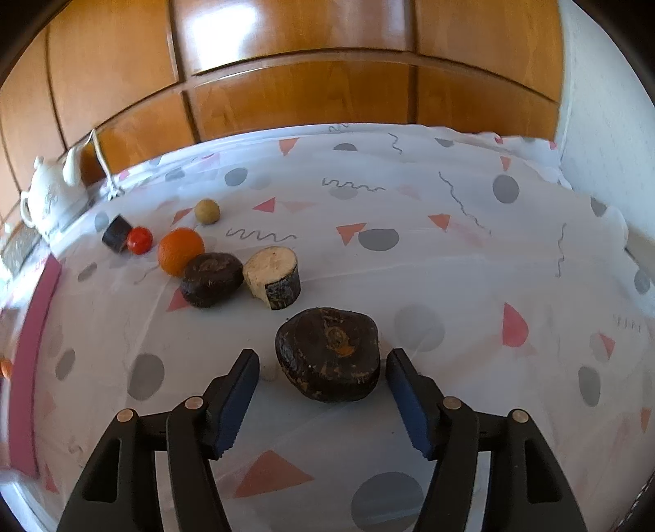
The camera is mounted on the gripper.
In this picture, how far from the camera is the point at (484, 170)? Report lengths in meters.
0.20 meters
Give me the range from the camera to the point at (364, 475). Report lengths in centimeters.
8 centimeters
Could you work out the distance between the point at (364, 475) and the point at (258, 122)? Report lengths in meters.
0.47 meters
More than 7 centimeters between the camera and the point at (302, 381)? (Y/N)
Y
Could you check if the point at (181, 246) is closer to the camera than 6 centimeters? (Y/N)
N
